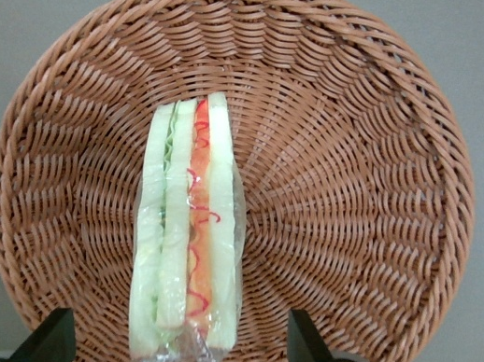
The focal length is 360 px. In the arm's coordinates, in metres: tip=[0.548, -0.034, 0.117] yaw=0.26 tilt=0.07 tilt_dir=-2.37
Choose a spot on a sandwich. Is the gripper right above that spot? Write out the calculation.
Sandwich: pixel (187, 250)
Where the gripper would land: (184, 314)
Offset right in the picture: about 0.001 m
Offset up in the picture: about 0.026 m
Picture right, in the arm's axes = (cos(yaw), sin(yaw)) = (cos(0.26), sin(0.26)) = (0.966, 0.257)
Picture up, in the arm's axes = (-sin(yaw), cos(yaw)) = (-0.257, 0.966)
Move = offset right * picture right + offset up * picture up = 0.001 * (0.966, 0.257) + 0.026 * (-0.257, 0.966) = (-0.006, 0.025) m
Target = tip + move = (0.548, -0.034) + (-0.006, 0.025) = (0.542, -0.009) m
Length of the move = sqrt((-0.006)^2 + 0.025^2) = 0.026 m
Lined up (within 0.02 m)? 0.026 >= 0.02, so no
